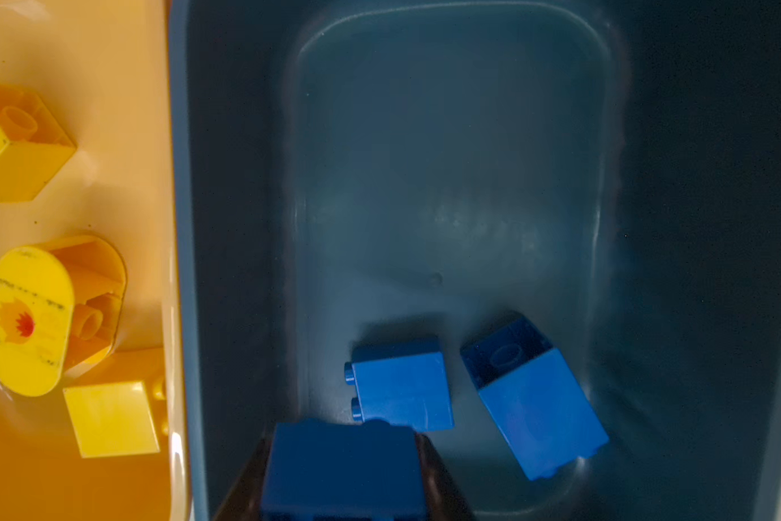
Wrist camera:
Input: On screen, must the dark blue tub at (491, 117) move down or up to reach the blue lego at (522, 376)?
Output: down
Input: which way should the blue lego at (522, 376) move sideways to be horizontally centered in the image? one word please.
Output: left
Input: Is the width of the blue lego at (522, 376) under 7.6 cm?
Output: yes
